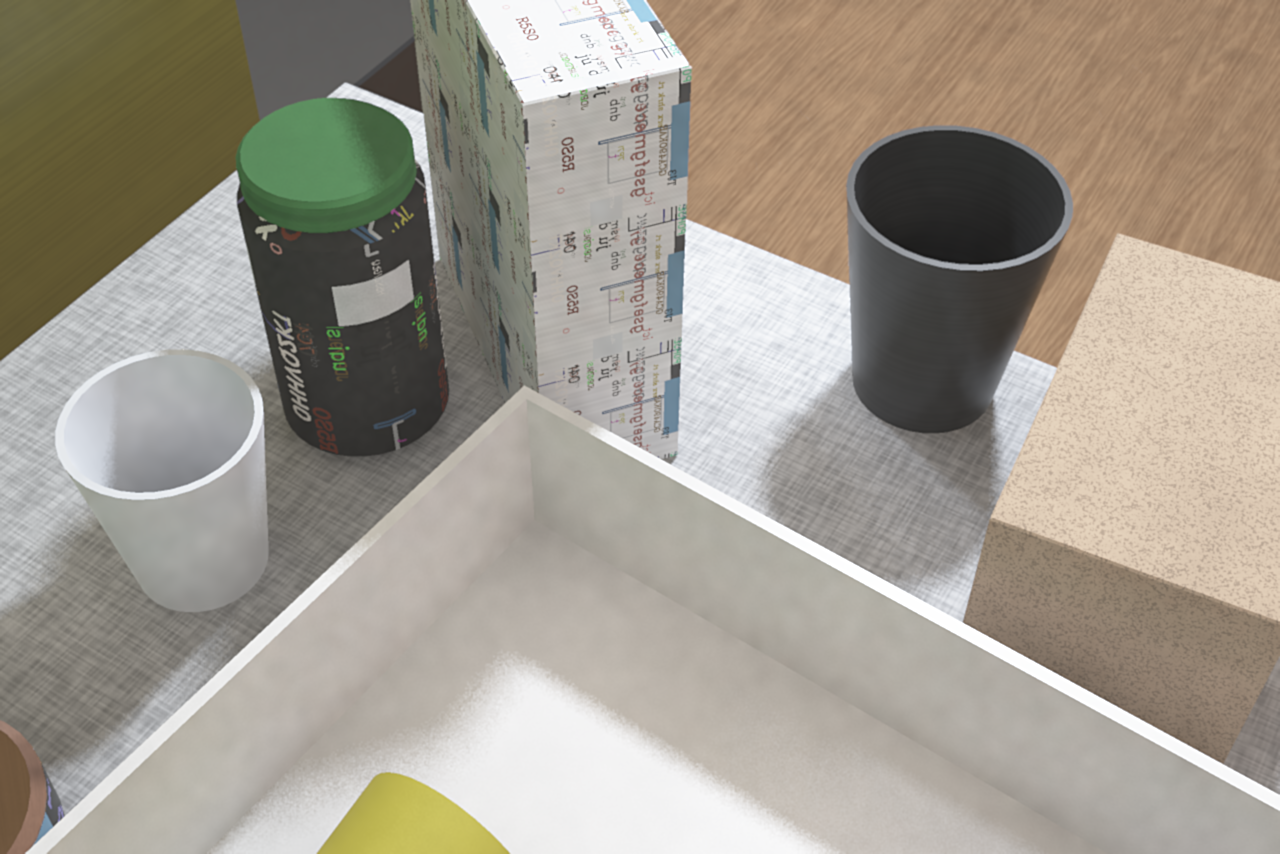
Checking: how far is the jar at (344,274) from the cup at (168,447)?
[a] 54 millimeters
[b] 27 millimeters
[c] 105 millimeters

[c] 105 millimeters

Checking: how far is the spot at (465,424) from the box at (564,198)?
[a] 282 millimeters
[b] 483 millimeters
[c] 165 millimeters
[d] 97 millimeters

[c] 165 millimeters

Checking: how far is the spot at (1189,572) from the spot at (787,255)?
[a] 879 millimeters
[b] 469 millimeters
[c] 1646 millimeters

[c] 1646 millimeters

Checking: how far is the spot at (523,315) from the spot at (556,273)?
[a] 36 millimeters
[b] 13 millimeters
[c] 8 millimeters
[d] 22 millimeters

[a] 36 millimeters

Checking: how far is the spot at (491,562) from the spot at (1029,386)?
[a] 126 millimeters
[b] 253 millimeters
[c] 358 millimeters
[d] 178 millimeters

[b] 253 millimeters

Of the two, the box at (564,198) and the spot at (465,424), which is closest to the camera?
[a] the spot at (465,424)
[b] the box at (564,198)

[b] the box at (564,198)

